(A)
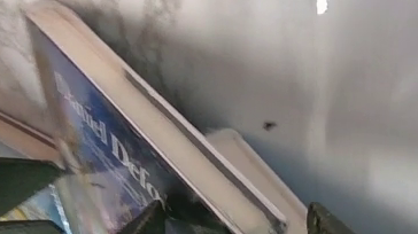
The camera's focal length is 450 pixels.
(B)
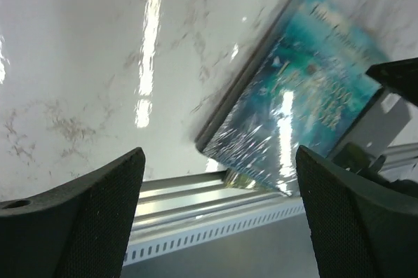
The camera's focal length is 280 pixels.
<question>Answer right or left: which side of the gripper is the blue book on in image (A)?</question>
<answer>left</answer>
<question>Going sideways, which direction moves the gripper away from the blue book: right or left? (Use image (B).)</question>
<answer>left</answer>
